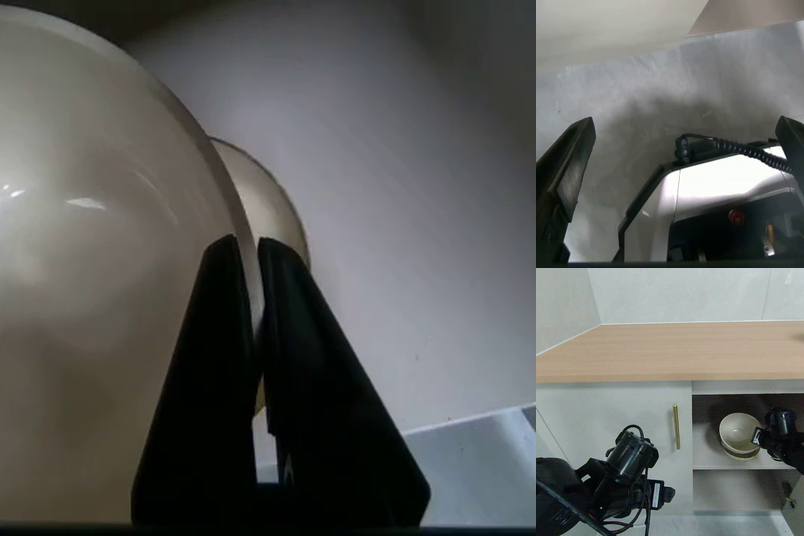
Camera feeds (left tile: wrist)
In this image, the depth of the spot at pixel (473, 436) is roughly 55.8 centimetres.
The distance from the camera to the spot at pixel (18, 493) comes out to 14.9 centimetres.
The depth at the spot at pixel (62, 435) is 16.0 centimetres.
